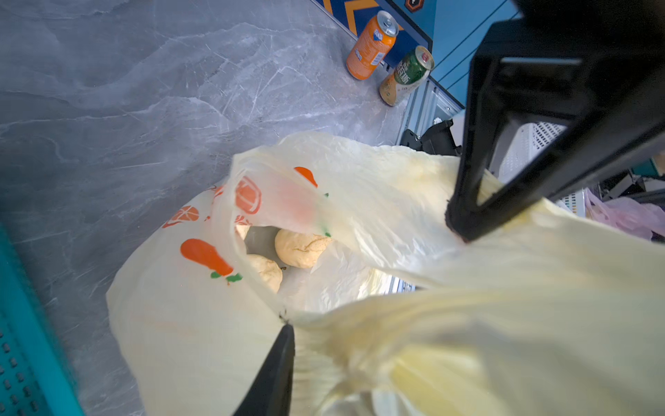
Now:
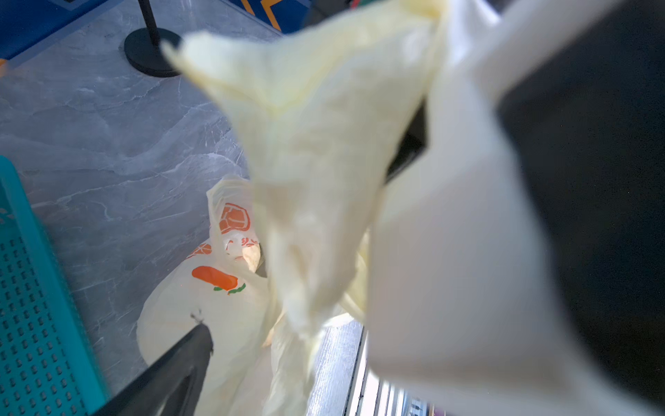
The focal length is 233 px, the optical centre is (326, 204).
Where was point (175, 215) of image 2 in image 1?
[147, 165]
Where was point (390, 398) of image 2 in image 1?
hidden
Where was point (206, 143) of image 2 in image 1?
[188, 85]
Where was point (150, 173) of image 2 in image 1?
[116, 111]
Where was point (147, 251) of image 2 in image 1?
[113, 203]
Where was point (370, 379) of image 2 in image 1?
hidden
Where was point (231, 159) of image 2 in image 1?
[217, 108]
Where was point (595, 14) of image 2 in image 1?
out of view
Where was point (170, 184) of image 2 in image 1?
[142, 127]
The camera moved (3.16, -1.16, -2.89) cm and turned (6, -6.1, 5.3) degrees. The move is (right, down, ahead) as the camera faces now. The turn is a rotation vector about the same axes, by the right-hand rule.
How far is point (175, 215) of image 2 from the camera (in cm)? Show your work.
Match in image 1: (147, 165)
Lens distortion: small
With the camera's turn undone = (147, 165) rotated by (-6, 6.1, -5.3) degrees = (183, 206)
Parallax in y = 206 - 215 = -9 px, too small to triangulate
Depth by eye ≈ 38.2 cm
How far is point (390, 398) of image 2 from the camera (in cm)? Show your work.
Match in image 1: hidden, so can't triangulate
Depth by eye ≈ 38.0 cm
